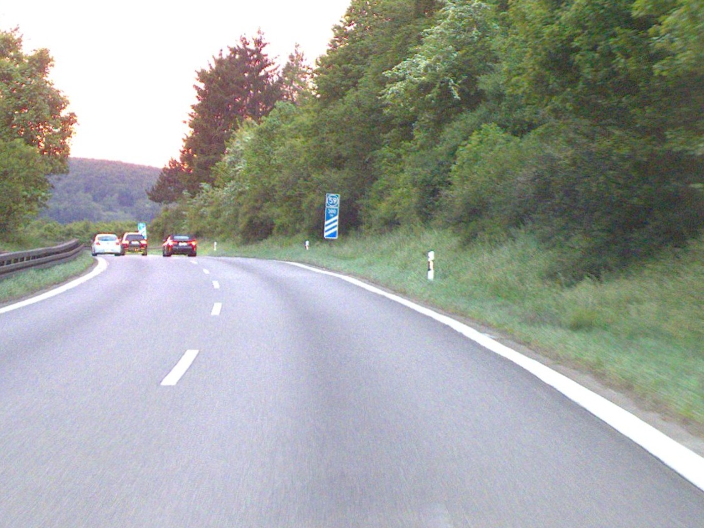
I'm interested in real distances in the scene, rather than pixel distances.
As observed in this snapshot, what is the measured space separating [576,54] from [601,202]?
4.32 m

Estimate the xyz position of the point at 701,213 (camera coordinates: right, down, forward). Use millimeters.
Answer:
(6169, -877, 37907)

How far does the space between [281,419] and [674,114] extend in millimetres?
20568

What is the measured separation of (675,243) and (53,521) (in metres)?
28.2

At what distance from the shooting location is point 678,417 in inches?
690

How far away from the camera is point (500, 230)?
60.4m

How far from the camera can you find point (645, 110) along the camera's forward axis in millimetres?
40814

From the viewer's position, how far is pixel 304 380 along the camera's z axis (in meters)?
21.2

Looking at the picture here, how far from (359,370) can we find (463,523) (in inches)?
469

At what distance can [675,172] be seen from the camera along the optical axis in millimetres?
39569

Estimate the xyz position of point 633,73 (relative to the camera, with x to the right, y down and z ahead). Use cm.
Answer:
(488, -327, 3719)

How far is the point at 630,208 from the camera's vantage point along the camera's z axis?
42.0 m

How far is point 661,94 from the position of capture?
122 feet

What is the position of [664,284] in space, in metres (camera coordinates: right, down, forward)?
(4.96, 0.32, 34.14)

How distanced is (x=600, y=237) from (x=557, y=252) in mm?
2741

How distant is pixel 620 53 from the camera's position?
37309 mm

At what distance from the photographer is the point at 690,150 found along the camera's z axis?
36.5 metres

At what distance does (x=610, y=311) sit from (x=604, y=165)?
9.63 meters
